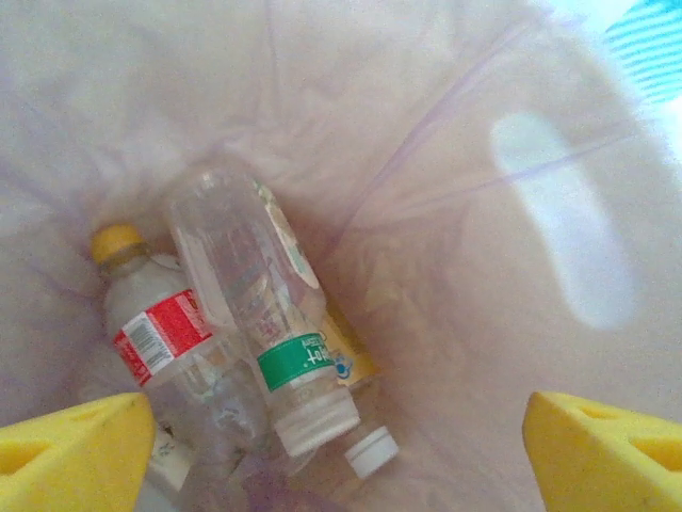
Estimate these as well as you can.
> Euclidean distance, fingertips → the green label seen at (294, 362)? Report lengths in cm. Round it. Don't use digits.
twelve centimetres
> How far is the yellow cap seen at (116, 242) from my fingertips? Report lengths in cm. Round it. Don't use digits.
twenty centimetres
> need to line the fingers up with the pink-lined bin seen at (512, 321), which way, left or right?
right
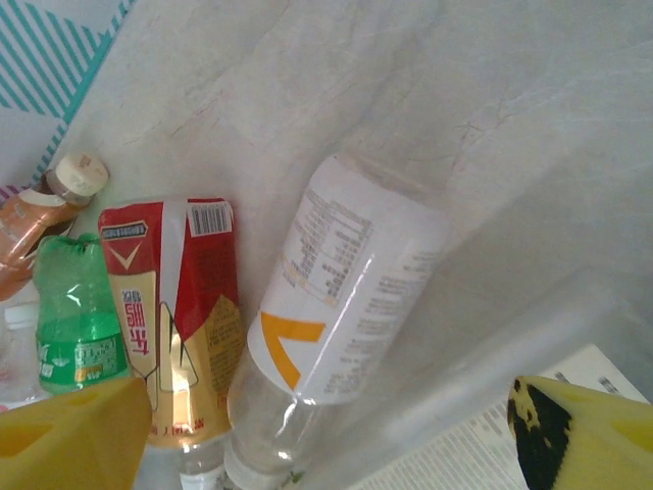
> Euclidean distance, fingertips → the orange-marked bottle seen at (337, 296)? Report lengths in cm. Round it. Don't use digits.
seven centimetres
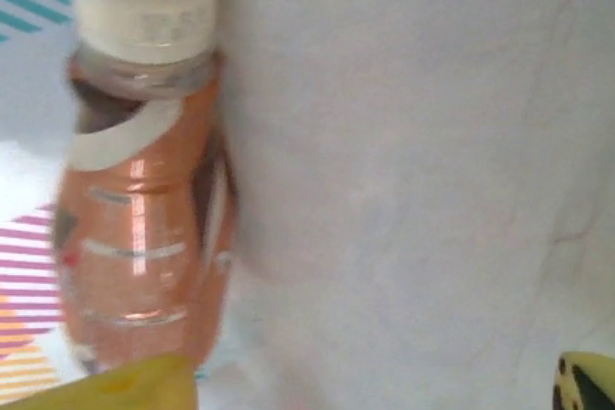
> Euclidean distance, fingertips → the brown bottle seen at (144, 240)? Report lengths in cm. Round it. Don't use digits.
ten centimetres
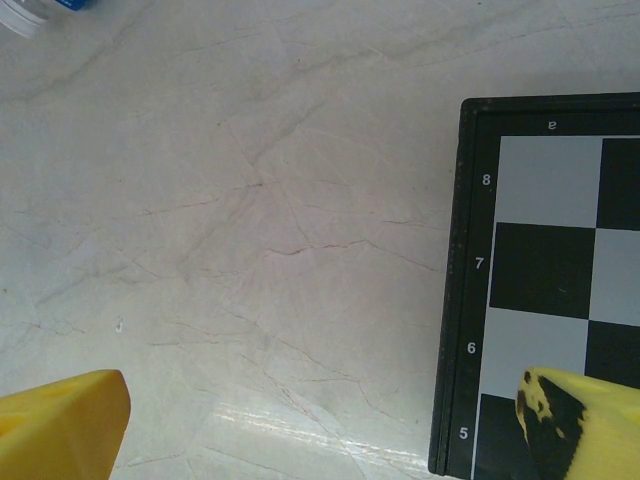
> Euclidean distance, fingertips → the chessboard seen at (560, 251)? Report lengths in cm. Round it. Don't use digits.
fourteen centimetres
